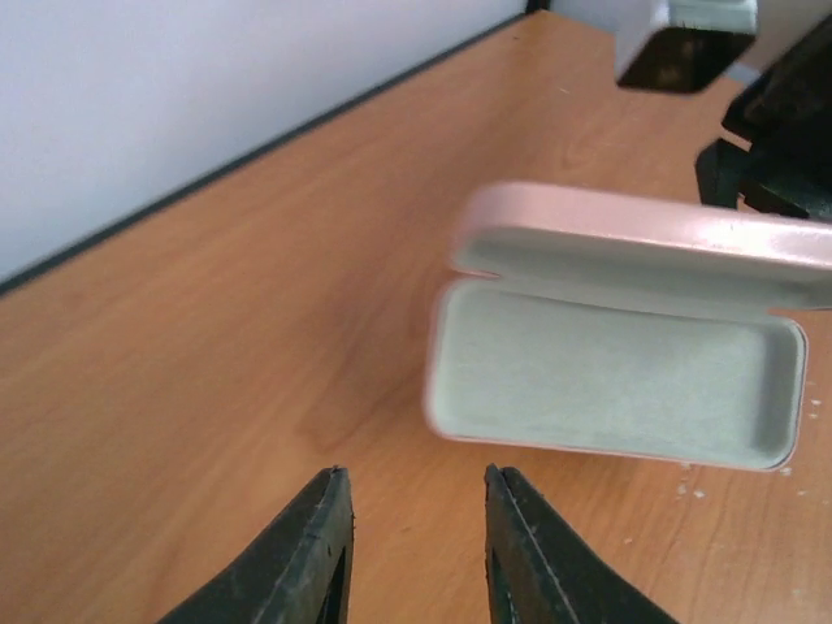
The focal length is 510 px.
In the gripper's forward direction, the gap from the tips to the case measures 0.132 metres.
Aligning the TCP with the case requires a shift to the right.
